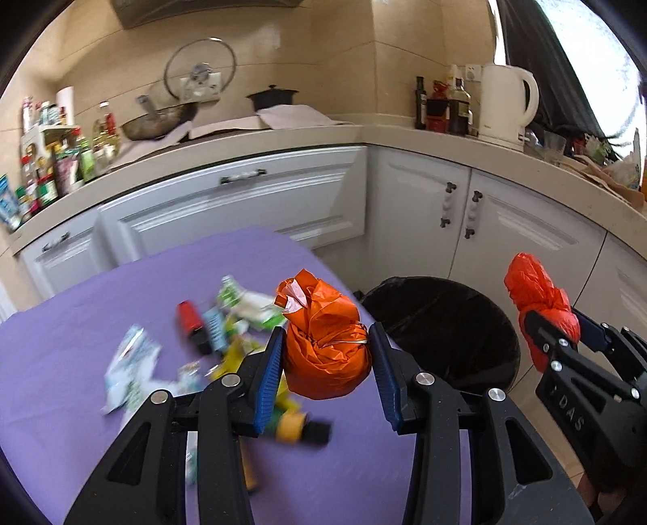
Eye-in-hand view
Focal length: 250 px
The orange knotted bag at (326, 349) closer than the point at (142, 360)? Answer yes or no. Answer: yes
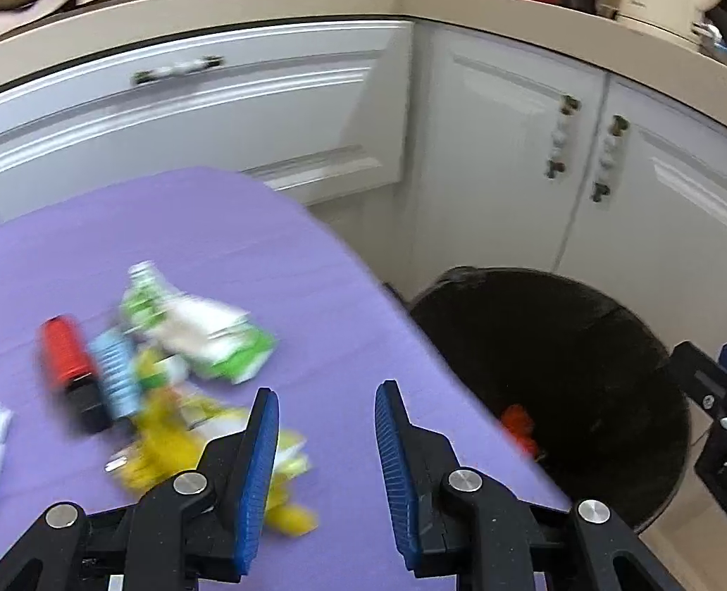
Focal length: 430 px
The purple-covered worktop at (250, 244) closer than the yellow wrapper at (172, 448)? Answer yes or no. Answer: no
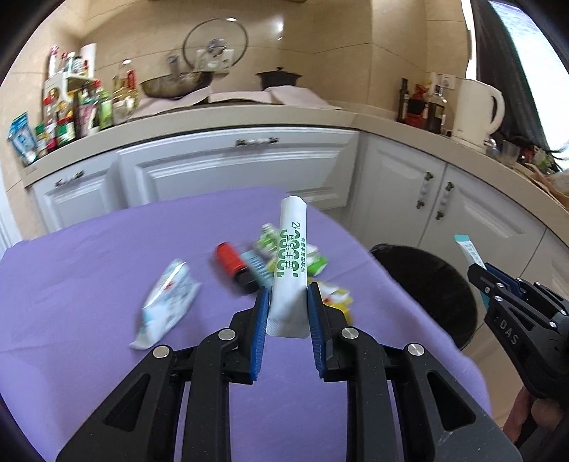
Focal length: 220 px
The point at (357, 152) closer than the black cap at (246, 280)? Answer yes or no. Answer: no
